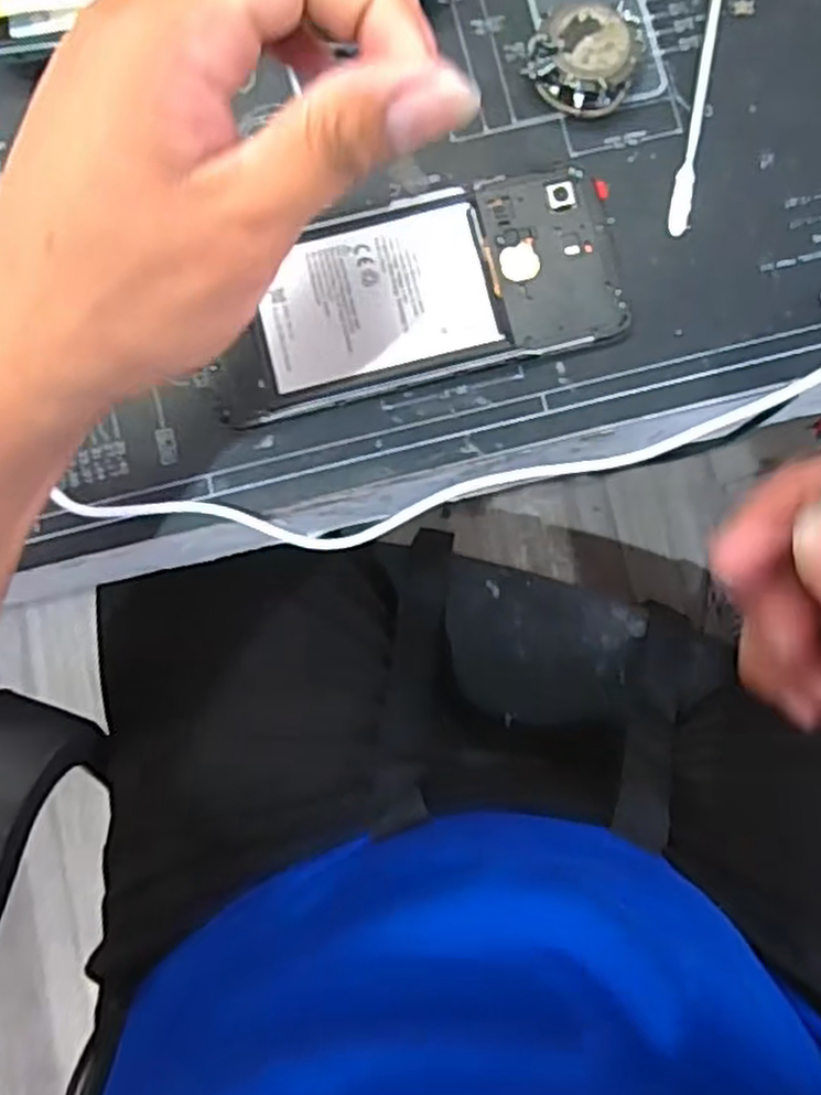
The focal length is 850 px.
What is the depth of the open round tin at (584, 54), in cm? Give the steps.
Edge pixels: (525, 57), (641, 57)
Real size across the line of sight ~ 4.5 cm
Apparent size = 641 - 525 = 116 px
Depth = focal length * real size / apparent size = 850 * 4.5 / 116 = 33.0 cm
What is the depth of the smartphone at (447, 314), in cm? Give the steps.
Edge pixels: (218, 369), (618, 275)
Real size across the line of sight ~ 15.7 cm
Apparent size = sqrt((618 - 218)**2 + (369 - 275)**2) = 411 px
Depth = focal length * real size / apparent size = 850 * 15.7 / 411 = 32.5 cm
